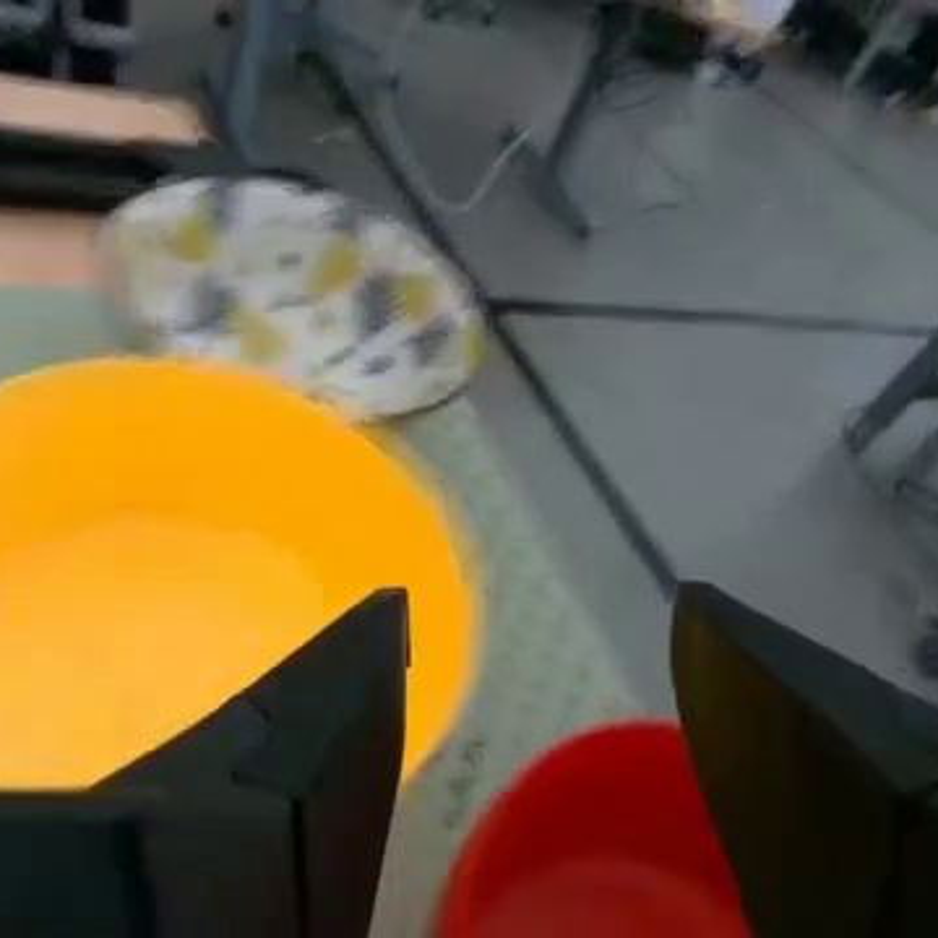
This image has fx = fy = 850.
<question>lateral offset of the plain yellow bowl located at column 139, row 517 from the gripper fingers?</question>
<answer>0.090 m to the left to line up with the plain yellow bowl.</answer>
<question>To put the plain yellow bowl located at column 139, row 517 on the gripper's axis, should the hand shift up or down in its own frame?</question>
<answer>In the gripper frame, pointing straight at the plain yellow bowl located at column 139, row 517 requires the gripper to move down.</answer>
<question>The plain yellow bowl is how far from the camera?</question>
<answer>0.213 m, roughly.</answer>
